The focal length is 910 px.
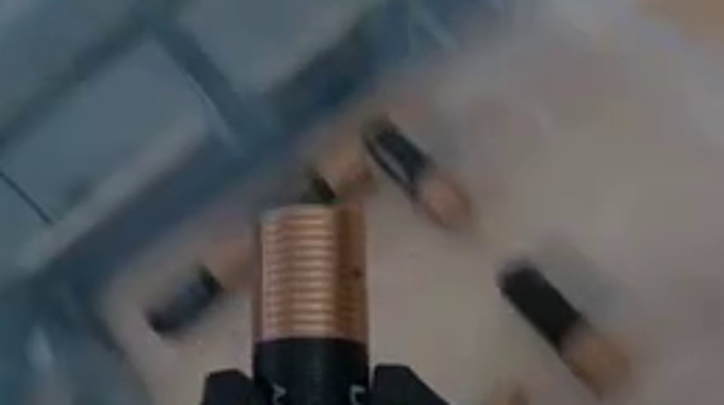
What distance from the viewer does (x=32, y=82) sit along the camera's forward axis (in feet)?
0.87

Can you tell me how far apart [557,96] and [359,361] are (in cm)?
26.6

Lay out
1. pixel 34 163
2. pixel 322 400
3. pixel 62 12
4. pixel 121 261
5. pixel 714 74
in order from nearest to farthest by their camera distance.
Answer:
pixel 322 400
pixel 62 12
pixel 34 163
pixel 714 74
pixel 121 261

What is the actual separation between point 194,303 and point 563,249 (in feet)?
0.45

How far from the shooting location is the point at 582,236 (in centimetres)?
32.3

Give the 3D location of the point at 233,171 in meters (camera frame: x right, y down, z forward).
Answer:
(-0.053, -0.012, 0.367)

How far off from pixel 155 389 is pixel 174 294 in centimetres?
3.9

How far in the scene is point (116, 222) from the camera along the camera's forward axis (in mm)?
363

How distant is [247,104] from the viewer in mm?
354

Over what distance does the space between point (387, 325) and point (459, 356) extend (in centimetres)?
2.8

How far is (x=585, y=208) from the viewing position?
12.87 inches

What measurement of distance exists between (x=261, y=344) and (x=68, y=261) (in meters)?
0.28

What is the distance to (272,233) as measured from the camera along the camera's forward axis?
104 mm

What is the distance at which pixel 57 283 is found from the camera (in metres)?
0.36

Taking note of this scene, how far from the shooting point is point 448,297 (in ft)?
1.07

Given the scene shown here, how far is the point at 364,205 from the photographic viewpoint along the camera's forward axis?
35.3cm

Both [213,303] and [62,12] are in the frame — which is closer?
[62,12]

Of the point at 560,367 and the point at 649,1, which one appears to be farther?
the point at 649,1

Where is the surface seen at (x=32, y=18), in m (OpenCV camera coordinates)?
(-0.093, -0.053, 0.248)

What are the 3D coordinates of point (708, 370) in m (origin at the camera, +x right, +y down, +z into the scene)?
(0.102, 0.051, 0.293)

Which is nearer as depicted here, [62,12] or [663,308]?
[62,12]

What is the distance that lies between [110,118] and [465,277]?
136 millimetres

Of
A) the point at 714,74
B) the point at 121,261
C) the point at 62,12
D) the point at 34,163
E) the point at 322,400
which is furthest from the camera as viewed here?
the point at 121,261
